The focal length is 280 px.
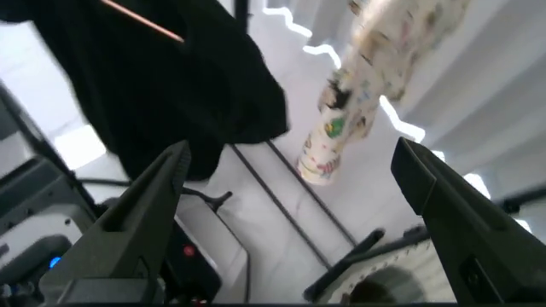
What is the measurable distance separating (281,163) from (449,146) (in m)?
0.720

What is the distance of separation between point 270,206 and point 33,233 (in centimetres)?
86.4

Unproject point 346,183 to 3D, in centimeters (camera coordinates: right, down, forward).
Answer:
(33.4, 13.6, 121.4)

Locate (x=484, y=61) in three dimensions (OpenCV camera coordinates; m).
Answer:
(0.720, -0.307, 0.918)

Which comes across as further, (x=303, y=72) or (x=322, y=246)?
(x=303, y=72)

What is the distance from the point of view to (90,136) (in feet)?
3.731

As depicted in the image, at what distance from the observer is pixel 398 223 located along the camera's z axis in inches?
45.22

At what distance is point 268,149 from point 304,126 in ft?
0.704

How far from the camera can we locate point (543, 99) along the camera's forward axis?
0.832 meters

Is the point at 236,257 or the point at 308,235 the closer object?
the point at 236,257

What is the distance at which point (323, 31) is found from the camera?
1398 mm

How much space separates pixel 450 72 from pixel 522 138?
1.076ft

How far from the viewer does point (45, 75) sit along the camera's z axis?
4.044 feet

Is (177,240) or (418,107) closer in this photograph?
(177,240)

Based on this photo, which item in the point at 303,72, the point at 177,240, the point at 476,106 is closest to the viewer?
the point at 177,240

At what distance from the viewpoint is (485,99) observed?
97.1 centimetres

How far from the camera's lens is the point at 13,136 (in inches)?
15.31

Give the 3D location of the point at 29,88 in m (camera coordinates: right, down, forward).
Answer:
(-1.064, -0.284, 1.201)

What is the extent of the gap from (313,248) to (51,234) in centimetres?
90.4

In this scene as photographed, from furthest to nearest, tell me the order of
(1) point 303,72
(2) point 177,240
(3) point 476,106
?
(1) point 303,72, (3) point 476,106, (2) point 177,240

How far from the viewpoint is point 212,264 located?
2.549ft

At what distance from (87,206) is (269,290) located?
80.4 centimetres

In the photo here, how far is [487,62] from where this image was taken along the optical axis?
0.909 metres
